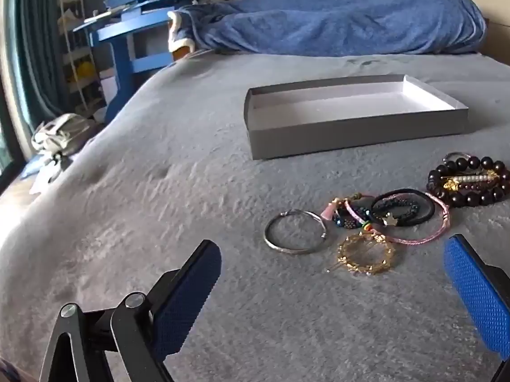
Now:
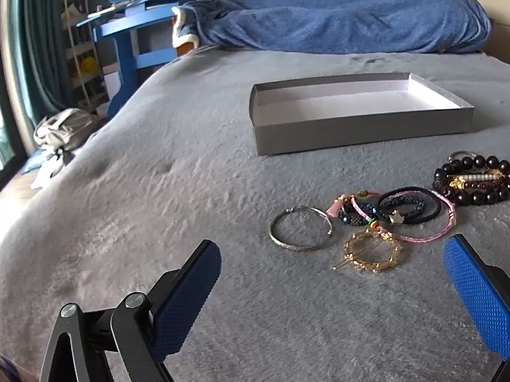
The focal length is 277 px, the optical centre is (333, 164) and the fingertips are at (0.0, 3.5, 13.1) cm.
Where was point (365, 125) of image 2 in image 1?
[360, 128]
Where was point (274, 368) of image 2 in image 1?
[269, 369]
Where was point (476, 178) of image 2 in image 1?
[470, 179]
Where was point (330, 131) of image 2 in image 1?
[326, 134]
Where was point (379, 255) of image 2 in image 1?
[373, 257]
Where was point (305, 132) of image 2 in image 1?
[300, 136]
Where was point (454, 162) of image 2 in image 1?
[448, 163]
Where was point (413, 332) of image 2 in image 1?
[407, 333]
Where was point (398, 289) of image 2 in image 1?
[391, 291]
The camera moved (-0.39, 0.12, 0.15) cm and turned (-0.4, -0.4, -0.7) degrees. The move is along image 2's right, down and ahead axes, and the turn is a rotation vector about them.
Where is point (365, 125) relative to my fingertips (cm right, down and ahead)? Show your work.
Match in image 1: (360, 128)
Lens distortion: small
Corrected for the turn = (360, 128) rotated by (0.4, 0.4, 0.7) degrees = (362, 126)
Shift in x = 362 - 365 = -3 px, too small to triangulate
Depth: about 30.6 cm
Right of the camera = (x - centre x) * depth / focal length = (365 - 333) * 30.6 / 277 = 3.5 cm
Down from the camera = (y - centre y) * depth / focal length = (125 - 164) * 30.6 / 277 = -4.3 cm
Offset = (right, down, depth) - fingertips = (3.5, -4.3, 30.6) - (0.0, 3.5, 13.1) = (3.5, -7.8, 17.5) cm
Would the fingertips close on that exact spot? no
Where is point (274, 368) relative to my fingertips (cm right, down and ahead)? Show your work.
Match in image 1: (269, 369)
Lens distortion: too large to triangulate
Depth: about 11.1 cm
Right of the camera: about -3.0 cm
Down from the camera: about 10.4 cm
Offset = (right, down, depth) - fingertips = (-3.0, 10.4, 11.1) - (0.0, 3.5, 13.1) = (-3.0, 6.9, -2.0) cm
Would the fingertips close on that exact spot? no
